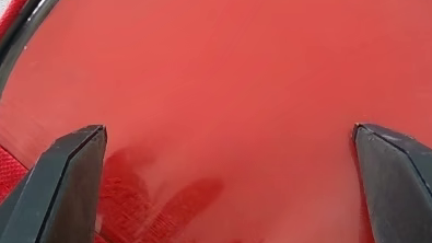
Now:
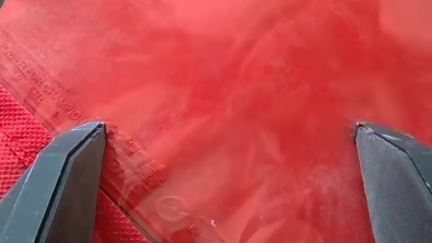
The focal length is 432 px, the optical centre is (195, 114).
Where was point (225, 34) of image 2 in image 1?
[220, 60]
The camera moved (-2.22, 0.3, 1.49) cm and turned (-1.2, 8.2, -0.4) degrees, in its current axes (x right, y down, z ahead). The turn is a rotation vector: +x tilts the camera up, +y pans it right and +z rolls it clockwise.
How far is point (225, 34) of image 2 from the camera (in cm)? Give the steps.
Match in image 1: (220, 60)
Lens distortion: small
With the camera's turn undone = (220, 60) rotated by (1.2, -8.2, 0.4) degrees = (158, 51)
Shift in x = 158 - 225 = -67 px
Pixels from centre = 158 - 195 = -37 px
Depth = (focal length * move right - pixels from centre * move ahead) / shift = (432 * (-2.22) - (-37) * 1.49) / (-67) = (-959.04 - (-55.13)) / (-67) = -903.91 / (-67) = 13.5 cm
